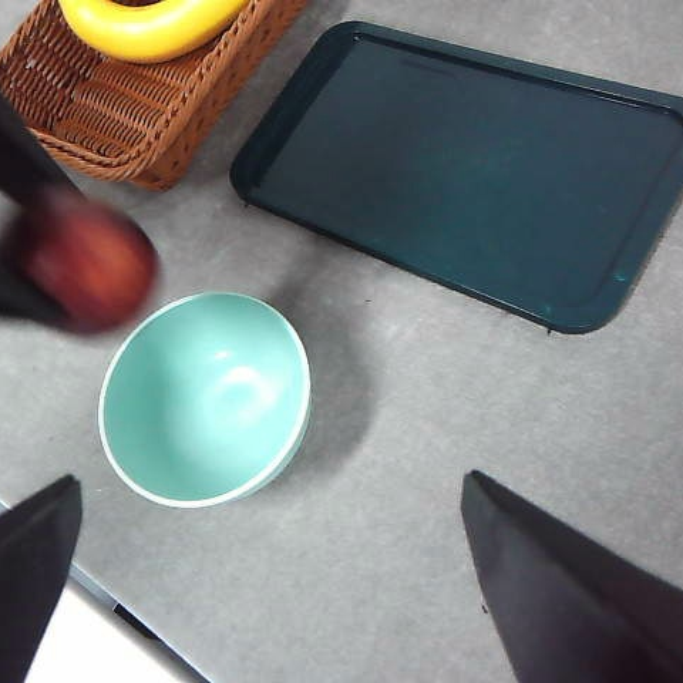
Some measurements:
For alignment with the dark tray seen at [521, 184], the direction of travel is right.
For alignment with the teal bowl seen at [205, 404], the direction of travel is left.
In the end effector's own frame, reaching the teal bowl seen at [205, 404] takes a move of 41 mm left, 108 mm down and 249 mm forward.
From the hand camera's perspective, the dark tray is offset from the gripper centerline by 19 mm up.
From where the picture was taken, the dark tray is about 390 mm away.
